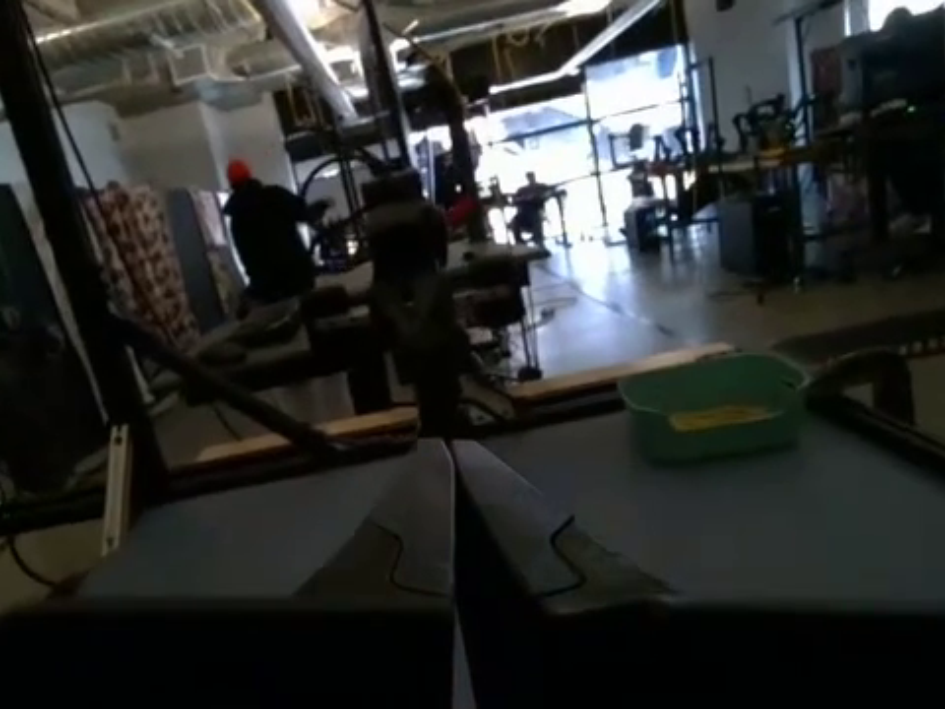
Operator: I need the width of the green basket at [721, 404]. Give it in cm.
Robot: 15.2 cm
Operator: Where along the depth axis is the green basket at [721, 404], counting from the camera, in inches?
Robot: 25.8 in
